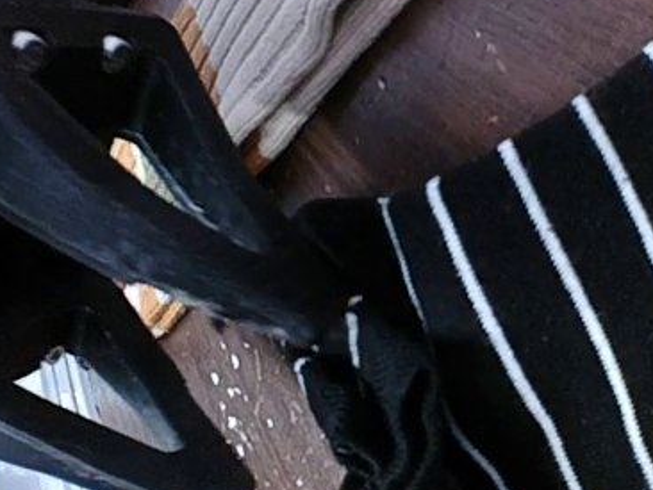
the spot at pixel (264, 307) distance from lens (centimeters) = 8.2
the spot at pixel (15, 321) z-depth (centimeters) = 11.9
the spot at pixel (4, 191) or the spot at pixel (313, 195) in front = spot at pixel (4, 191)
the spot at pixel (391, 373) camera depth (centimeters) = 9.2
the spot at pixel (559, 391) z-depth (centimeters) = 7.6
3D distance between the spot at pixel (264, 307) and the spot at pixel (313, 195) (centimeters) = 5.9
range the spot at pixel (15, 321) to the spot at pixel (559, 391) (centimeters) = 10.6
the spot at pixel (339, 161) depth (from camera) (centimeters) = 13.0
